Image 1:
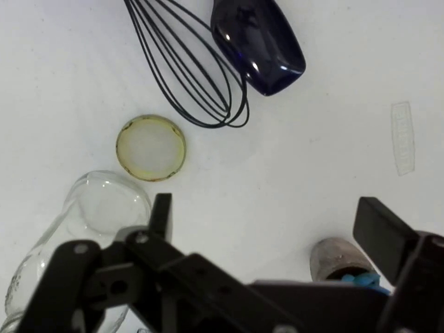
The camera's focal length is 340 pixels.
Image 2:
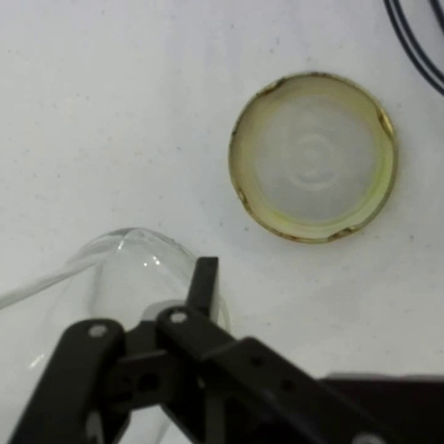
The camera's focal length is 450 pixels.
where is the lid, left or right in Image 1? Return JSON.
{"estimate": "left"}
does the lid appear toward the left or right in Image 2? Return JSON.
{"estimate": "right"}
